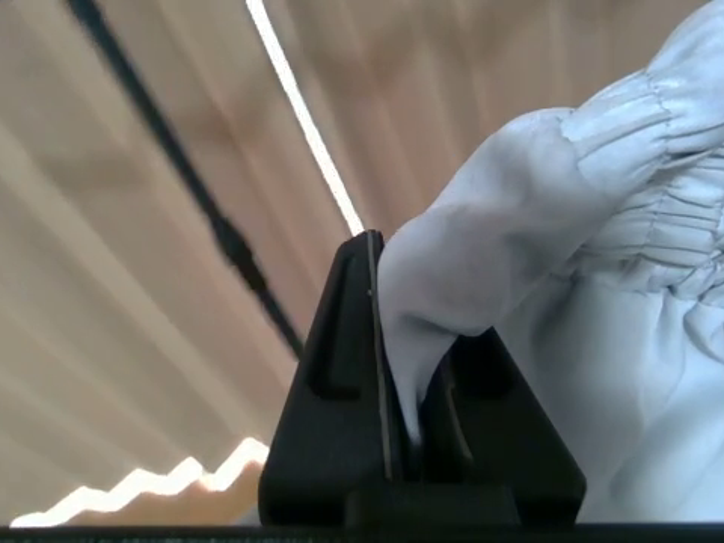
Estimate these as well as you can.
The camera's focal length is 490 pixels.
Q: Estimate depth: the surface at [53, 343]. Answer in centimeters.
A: About 89.9 centimeters.
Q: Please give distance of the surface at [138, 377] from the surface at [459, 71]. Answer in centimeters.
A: About 82.4 centimeters.
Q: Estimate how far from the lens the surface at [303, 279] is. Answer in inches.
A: About 34.8 inches.
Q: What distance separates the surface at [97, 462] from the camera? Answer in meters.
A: About 1.105 meters.
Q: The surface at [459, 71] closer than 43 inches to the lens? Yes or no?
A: Yes.
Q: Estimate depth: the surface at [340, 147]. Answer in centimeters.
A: About 74.7 centimeters.
